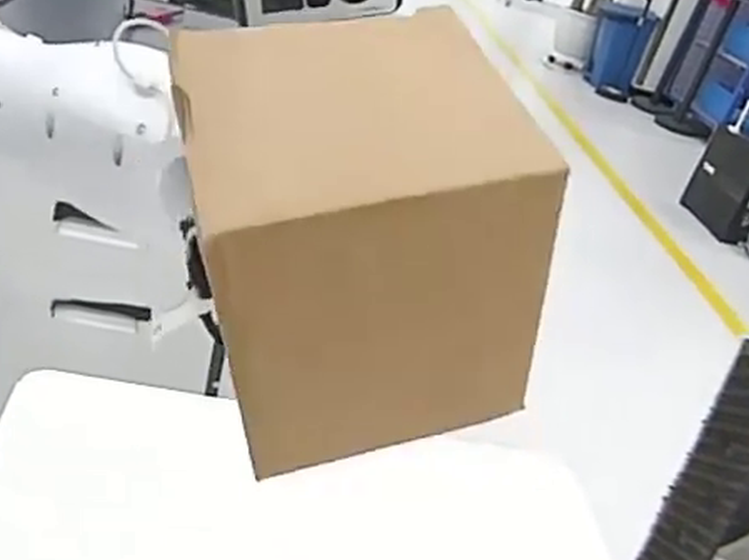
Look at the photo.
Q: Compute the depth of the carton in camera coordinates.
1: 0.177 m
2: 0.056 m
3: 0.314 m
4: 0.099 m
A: 1
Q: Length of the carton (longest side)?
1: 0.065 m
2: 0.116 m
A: 2
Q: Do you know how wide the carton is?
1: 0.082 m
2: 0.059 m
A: 1
